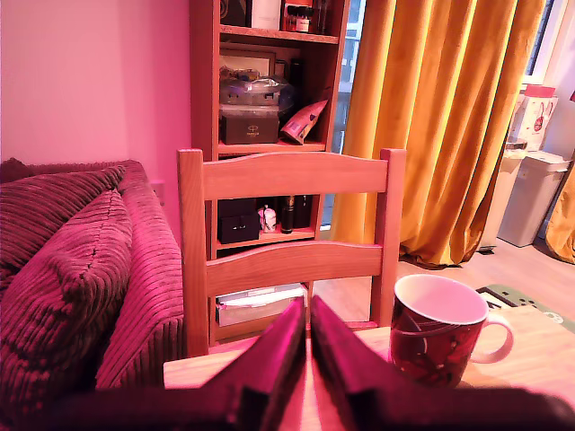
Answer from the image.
How far off is pixel (553, 270) from whoever took this picture in meters? No need to be exact. Answer in JSON. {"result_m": 2.5}
Depth of pixel (313, 272) from the viewer in meters? No need to be exact. Answer in JSON. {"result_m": 0.6}
How far off is pixel (391, 54) from whoever took this picture in meters? No need to be exact. Answer in JSON. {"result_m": 1.7}
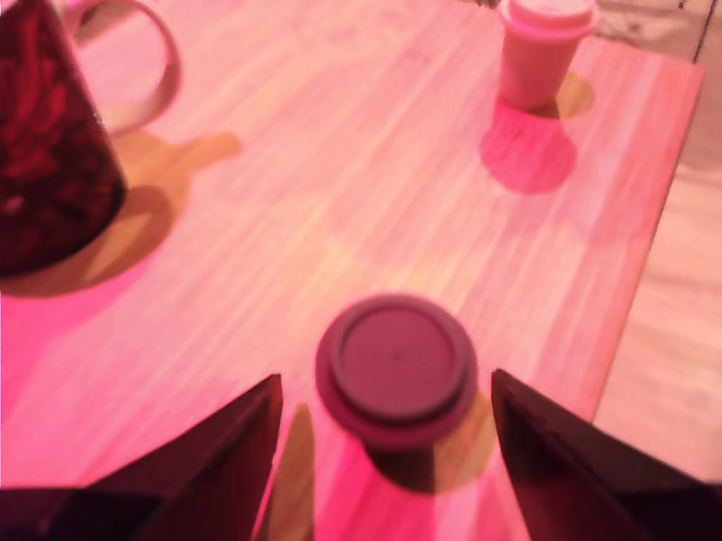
How far off is pixel (155, 154) from whoever took this picture in meters? No need to be exact. Answer in JSON. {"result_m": 0.2}
Depth of pixel (182, 438) from the viewer in meters? No need to be exact. Answer in JSON. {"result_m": 0.1}
How far off is pixel (607, 95) from whoever took this picture in meters? No need to be exact. Answer in JSON. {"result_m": 0.2}
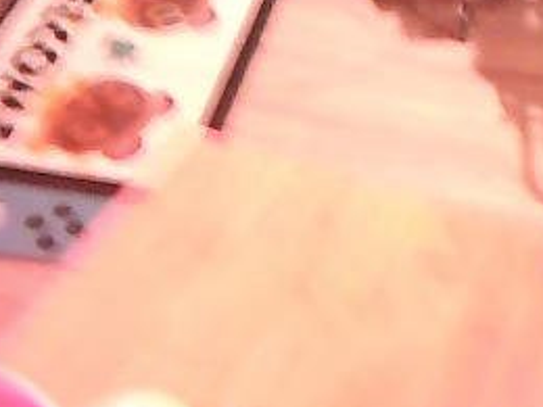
How far off is pixel (203, 247) from whoever took this picture in meters? No need to be exact. Answer in JSON. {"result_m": 0.4}
Depth of pixel (11, 343) from the viewer in meters? No need to be exact. Answer in JSON. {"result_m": 0.3}
How far off is pixel (72, 380) from whoever took this picture in meters? No need to be exact. Answer in JSON. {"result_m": 0.3}
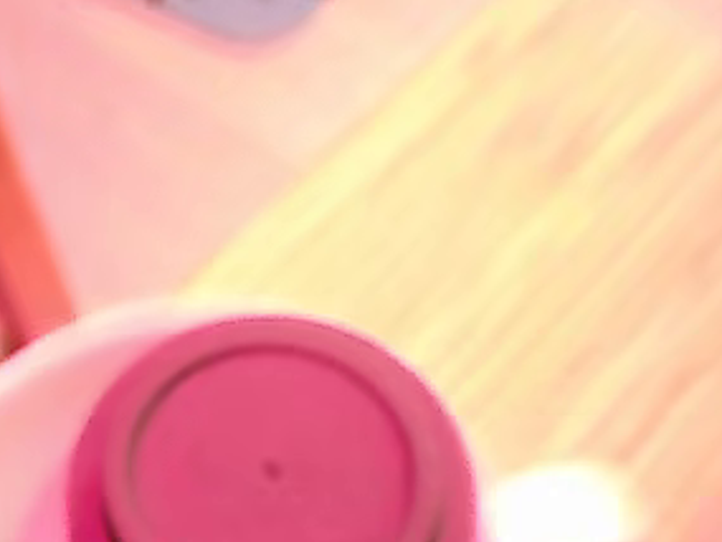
How far off is pixel (115, 295) from whoever took this picture in meters? No need to be exact. Answer in JSON. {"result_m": 1.0}
Depth of pixel (515, 279) from the viewer in meters? No need to be exact. Answer in JSON. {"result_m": 0.3}
How far off is pixel (279, 56) from whoever took this picture in meters? No need to be exact. Answer in JSON. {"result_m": 1.2}
